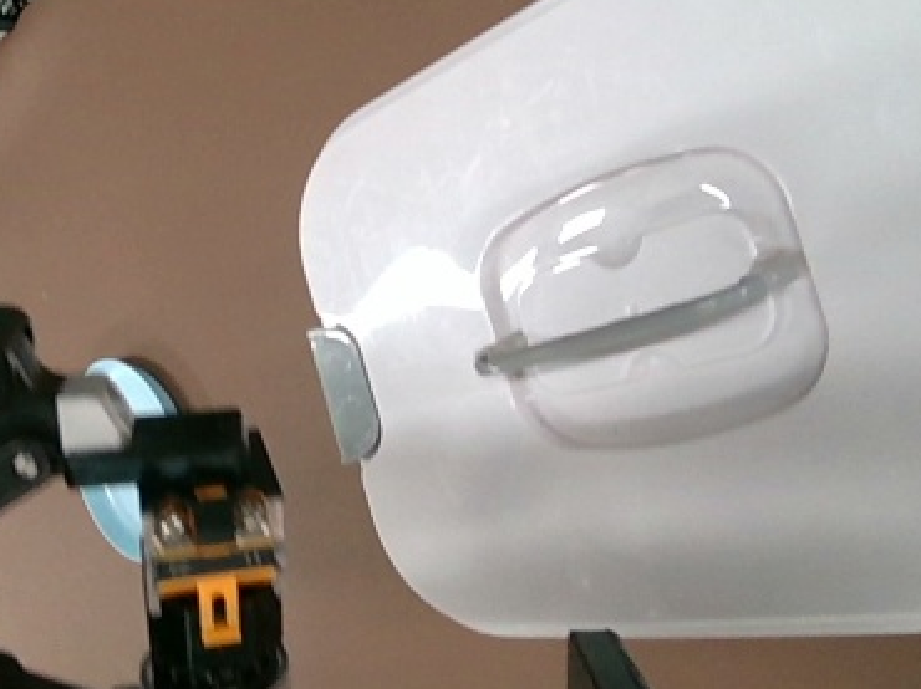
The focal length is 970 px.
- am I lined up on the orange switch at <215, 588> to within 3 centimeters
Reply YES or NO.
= YES
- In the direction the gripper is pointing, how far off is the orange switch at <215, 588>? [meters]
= 0.042
